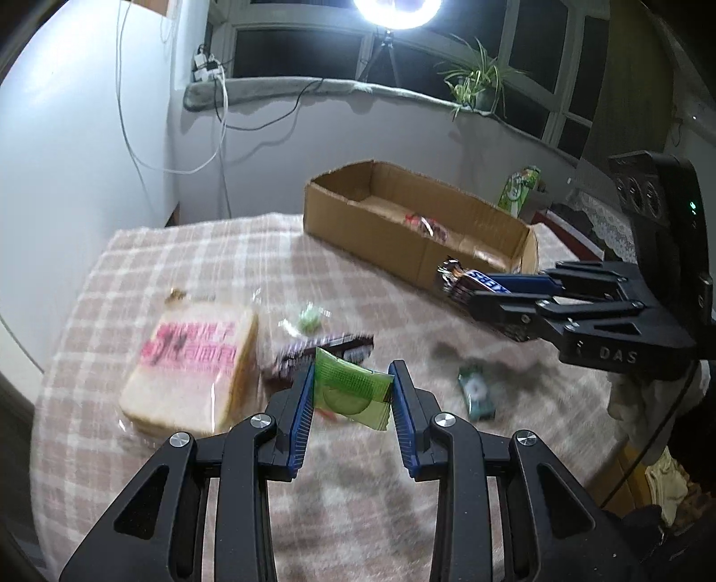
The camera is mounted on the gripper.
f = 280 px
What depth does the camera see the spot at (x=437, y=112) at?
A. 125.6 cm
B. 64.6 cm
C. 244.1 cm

B. 64.6 cm

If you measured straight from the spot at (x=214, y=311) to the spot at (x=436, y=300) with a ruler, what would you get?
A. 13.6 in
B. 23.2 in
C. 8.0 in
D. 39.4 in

C. 8.0 in

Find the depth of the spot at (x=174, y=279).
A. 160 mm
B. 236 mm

B. 236 mm

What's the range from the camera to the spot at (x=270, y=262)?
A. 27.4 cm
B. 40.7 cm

A. 27.4 cm

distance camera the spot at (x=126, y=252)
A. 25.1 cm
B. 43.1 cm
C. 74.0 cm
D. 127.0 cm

A. 25.1 cm

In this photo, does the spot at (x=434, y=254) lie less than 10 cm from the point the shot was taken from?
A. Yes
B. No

B. No

